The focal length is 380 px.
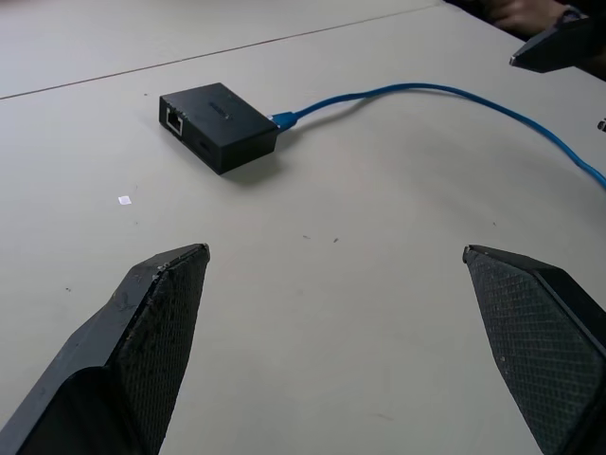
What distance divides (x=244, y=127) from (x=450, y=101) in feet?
0.735

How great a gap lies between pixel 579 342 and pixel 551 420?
0.015 metres

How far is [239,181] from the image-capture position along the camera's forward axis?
0.690 ft

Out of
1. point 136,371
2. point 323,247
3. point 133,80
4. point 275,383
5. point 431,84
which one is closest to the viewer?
point 136,371

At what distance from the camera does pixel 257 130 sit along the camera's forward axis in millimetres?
220

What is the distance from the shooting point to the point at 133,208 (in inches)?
7.05

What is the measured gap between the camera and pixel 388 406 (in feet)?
0.459

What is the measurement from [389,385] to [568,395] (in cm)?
9.1

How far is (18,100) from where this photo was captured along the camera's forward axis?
0.207 meters

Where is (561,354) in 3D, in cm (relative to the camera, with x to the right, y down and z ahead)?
(4.5, 2.2, 6.4)

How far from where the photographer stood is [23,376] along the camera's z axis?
117 millimetres

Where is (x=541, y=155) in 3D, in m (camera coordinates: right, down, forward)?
(0.208, -0.064, 0.320)

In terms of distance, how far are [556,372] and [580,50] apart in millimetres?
253

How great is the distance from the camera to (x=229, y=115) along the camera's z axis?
0.731ft

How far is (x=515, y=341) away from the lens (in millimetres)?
76

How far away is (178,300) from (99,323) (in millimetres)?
16

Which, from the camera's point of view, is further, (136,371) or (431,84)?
(431,84)

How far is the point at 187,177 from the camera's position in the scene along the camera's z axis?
0.665ft

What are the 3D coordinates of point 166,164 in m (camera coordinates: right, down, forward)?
(-0.075, -0.036, 0.205)

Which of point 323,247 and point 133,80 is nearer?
point 323,247

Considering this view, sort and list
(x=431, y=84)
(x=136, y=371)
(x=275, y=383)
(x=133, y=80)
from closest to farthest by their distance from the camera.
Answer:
(x=136, y=371), (x=275, y=383), (x=133, y=80), (x=431, y=84)

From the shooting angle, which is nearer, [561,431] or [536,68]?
[561,431]

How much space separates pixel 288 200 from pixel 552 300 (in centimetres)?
15.4
